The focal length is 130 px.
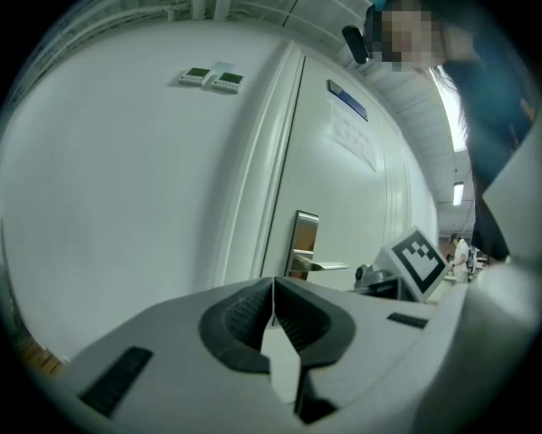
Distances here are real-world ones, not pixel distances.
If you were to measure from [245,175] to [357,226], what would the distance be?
421mm

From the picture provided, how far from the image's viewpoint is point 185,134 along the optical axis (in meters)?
0.233

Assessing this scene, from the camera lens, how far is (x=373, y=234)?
0.457 m

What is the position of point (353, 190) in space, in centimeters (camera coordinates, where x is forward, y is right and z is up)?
(41.2, 29.4, 9.4)

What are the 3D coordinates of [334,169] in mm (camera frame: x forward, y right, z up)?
(381, 206, 152)

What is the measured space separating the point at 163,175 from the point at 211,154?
0.114 meters

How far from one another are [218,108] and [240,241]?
33.9 cm

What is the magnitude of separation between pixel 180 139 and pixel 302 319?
37.1cm

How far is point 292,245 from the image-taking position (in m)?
0.314

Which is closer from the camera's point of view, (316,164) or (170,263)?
(170,263)

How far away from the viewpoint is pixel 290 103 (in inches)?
13.04

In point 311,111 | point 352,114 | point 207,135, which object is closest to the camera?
point 207,135

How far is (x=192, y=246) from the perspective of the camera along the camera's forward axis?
0.237 meters

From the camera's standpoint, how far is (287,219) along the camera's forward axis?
31.8 centimetres

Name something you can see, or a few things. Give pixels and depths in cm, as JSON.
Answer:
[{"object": "lock plate", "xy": [304, 245], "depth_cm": 32.3}]

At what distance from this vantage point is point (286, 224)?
31.7 cm

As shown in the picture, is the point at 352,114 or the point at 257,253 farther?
the point at 352,114

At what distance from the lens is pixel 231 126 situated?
0.271 m
